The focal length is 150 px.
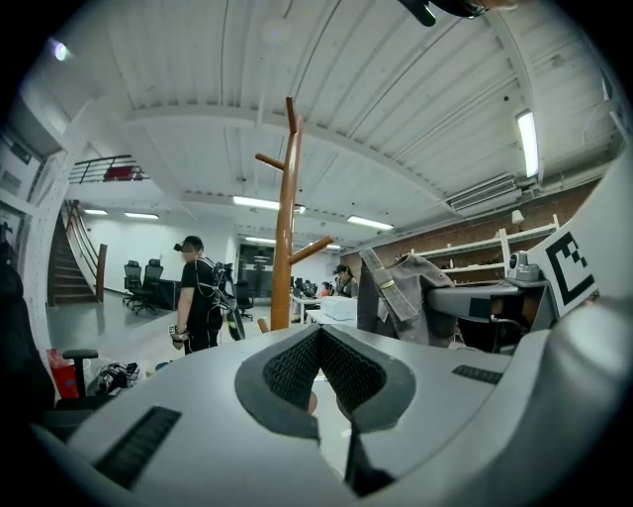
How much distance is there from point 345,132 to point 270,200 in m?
1.487

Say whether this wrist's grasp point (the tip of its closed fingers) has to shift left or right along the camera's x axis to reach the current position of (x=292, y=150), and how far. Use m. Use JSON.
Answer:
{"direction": "left", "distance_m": 0.069}

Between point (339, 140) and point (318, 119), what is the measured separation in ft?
1.037

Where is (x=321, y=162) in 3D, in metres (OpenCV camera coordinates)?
(0.047, -1.273, 1.926)

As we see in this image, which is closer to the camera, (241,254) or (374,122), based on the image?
(374,122)

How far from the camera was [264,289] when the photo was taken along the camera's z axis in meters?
5.187

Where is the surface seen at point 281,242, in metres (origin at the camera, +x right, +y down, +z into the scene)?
(-0.065, -0.019, 0.257)

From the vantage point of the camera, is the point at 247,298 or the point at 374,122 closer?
the point at 374,122

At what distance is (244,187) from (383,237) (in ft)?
13.620

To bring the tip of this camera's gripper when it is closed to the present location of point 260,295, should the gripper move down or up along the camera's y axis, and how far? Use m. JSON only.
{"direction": "down", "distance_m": 1.507}

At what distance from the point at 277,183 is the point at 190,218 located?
115.98 inches

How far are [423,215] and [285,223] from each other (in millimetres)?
4074

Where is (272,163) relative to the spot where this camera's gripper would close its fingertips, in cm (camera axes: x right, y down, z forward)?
(-11.7, -26.4, 20.4)

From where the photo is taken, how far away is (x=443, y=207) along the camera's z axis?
8.788ft

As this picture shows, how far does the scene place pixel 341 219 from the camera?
3744 mm

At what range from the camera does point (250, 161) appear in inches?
72.84

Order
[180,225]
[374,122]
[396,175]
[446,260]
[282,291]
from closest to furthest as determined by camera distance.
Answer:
[282,291] → [374,122] → [396,175] → [446,260] → [180,225]

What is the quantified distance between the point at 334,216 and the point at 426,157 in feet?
7.818

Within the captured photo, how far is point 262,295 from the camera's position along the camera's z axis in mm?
5138

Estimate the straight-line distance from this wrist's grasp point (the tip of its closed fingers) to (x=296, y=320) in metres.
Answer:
4.178

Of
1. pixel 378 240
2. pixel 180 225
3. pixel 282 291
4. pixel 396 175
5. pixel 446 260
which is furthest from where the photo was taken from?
pixel 378 240

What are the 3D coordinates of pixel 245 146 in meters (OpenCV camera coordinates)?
(-0.931, -1.366, 1.559)

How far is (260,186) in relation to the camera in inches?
98.28

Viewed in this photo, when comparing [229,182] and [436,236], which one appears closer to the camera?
[229,182]

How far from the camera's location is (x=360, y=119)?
1218 millimetres

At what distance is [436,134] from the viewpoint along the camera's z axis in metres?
1.174

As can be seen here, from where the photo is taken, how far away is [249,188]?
251.9 centimetres
